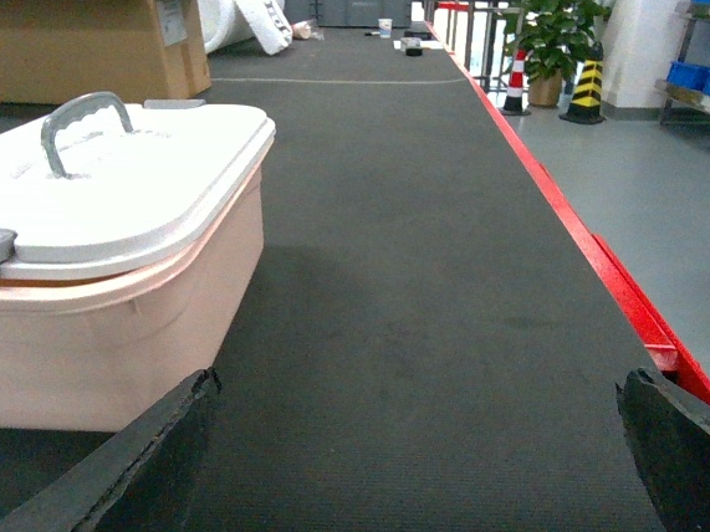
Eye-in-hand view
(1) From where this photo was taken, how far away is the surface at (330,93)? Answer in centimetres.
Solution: 135.4 cm
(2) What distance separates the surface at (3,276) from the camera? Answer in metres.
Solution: 0.263 m
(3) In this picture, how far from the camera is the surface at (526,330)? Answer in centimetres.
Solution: 45.6 cm
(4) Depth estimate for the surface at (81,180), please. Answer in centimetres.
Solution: 34.3 cm
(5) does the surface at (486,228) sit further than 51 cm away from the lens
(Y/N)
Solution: Y
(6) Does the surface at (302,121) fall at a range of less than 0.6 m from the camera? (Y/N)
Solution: N
